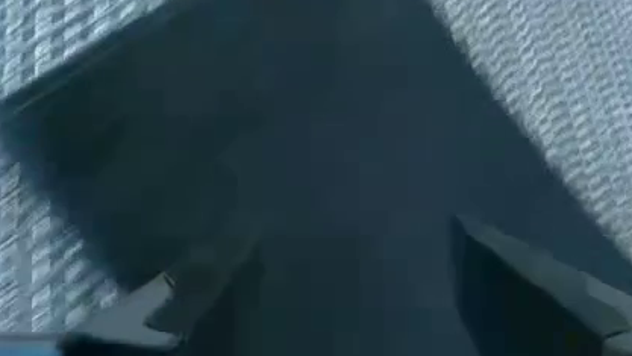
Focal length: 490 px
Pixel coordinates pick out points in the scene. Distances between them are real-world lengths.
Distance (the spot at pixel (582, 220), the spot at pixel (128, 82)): 17.3 cm.
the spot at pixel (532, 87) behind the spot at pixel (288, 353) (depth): 7.0 cm.
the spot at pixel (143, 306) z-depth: 6.5 cm.
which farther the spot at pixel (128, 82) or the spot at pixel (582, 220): The spot at pixel (582, 220).
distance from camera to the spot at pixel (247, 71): 14.6 cm.
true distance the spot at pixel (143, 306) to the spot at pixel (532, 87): 18.6 cm.
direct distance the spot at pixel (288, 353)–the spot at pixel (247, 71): 8.1 cm.
